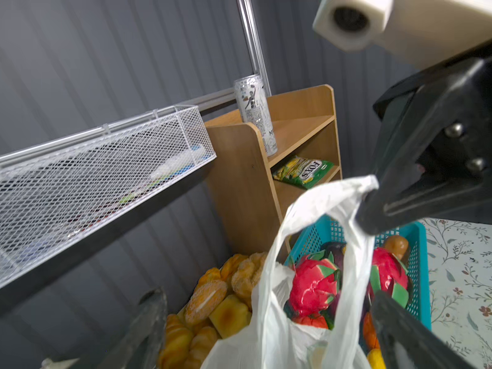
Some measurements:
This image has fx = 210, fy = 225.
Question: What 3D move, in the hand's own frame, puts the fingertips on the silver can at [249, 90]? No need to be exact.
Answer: It needs 0.03 metres left, 0.06 metres up and 0.34 metres forward.

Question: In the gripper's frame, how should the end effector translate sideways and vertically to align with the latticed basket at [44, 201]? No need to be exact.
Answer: The alignment correction needed for the latticed basket at [44, 201] in the end effector's frame is 0.27 metres left and 0.04 metres down.

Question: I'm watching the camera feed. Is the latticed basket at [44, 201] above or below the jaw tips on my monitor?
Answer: In the photo, the latticed basket at [44, 201] is above the jaw tips.

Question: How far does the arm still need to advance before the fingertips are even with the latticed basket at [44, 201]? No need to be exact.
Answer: That'd be 0.16 metres.

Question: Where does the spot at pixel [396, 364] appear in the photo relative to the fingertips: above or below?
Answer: In the photo, the spot at pixel [396, 364] is below the fingertips.

